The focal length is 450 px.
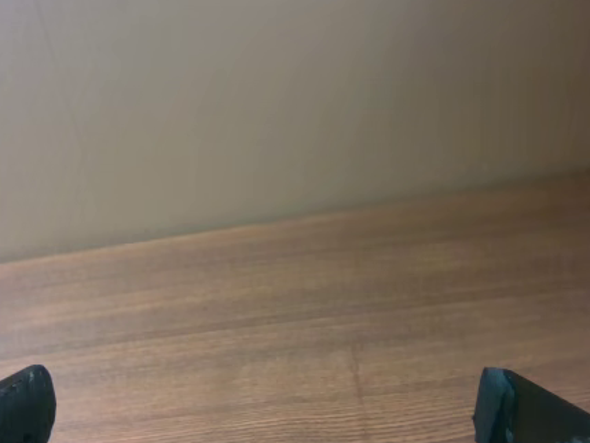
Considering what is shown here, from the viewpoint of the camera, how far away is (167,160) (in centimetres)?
59.9

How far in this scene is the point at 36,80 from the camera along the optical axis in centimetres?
54.0

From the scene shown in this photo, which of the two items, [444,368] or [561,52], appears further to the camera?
[561,52]

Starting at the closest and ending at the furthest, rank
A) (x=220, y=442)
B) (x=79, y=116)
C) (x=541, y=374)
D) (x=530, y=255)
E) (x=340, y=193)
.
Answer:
(x=220, y=442) → (x=541, y=374) → (x=530, y=255) → (x=79, y=116) → (x=340, y=193)

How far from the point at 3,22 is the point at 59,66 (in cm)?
7.6

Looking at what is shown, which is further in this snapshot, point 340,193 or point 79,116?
point 340,193

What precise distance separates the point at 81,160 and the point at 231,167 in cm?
20.1

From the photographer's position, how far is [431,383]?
0.332 m

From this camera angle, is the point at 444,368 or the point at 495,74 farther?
the point at 495,74

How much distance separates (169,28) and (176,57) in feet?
0.110

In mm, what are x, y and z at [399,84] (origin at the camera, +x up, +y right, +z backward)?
(178, 135, -588)

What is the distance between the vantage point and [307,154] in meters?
0.615

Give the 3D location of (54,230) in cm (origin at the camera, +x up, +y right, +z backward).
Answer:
(-1.3, -34.6, -62.2)

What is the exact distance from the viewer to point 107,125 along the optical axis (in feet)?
1.876

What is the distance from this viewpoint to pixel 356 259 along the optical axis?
50.8cm

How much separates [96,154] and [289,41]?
0.292 metres

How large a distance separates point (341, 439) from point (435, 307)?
165 millimetres

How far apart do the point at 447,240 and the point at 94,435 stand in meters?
0.405

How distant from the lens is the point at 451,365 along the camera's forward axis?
0.347 meters

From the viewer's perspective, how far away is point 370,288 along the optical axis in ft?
1.488

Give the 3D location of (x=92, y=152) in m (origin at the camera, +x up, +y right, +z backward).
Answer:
(0.093, -0.270, -0.583)

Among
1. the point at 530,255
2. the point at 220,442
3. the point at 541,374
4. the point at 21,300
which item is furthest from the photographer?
the point at 21,300

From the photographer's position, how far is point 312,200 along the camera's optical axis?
2.111 ft
